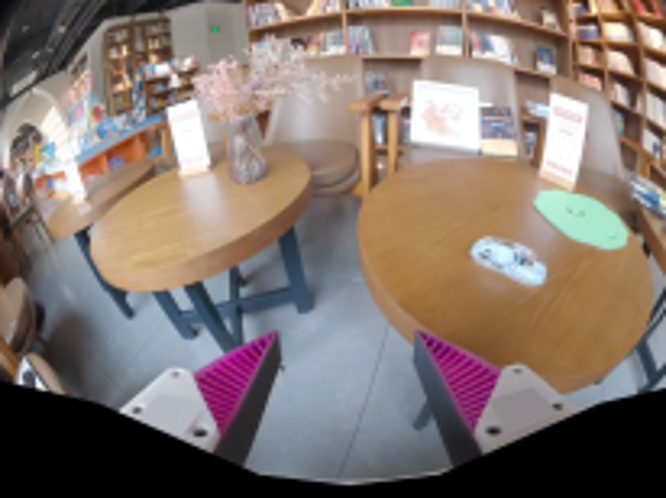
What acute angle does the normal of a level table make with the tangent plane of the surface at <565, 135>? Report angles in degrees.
1
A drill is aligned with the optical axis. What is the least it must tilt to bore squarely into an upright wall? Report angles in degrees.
37
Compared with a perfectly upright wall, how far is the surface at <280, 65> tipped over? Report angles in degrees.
3
